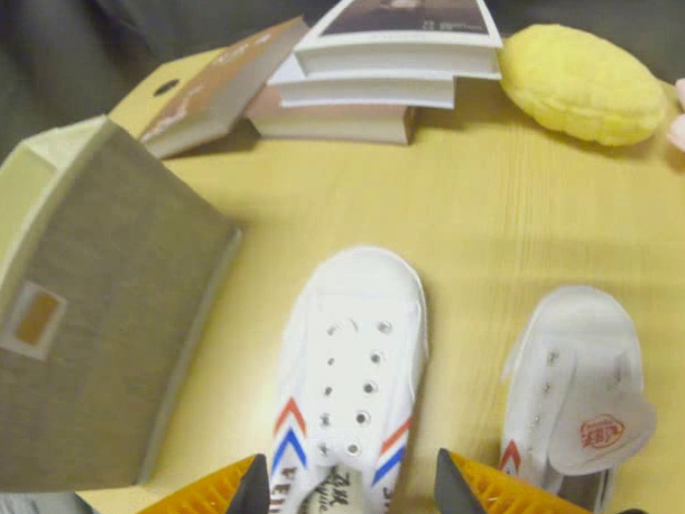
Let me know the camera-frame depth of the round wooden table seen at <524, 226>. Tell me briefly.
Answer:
Around 9.7 inches.
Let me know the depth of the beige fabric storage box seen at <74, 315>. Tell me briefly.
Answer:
Around 6.4 inches.
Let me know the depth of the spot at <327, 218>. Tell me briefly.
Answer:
Around 11.5 inches.
